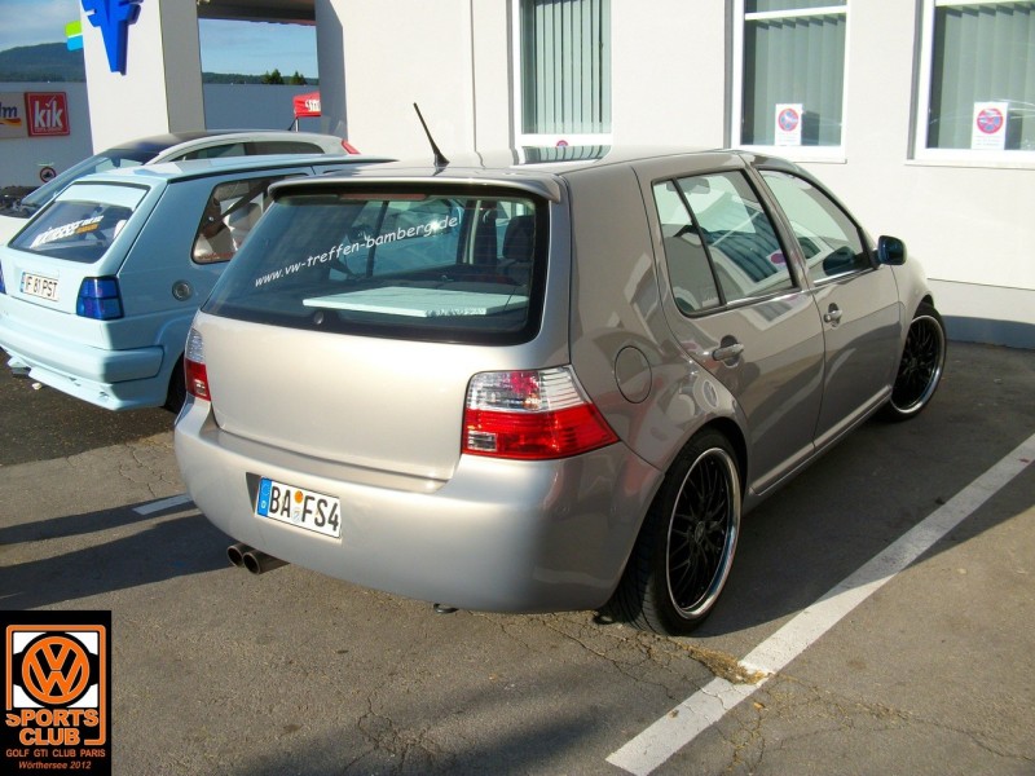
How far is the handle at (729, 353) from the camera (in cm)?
295.6
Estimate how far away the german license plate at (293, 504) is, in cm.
284.1
